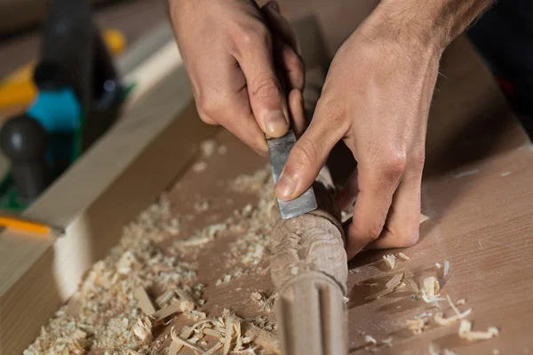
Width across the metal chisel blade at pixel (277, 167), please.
2.7 centimetres
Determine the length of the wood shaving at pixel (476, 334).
2.4 centimetres
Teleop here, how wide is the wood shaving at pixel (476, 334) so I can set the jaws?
1.1 centimetres
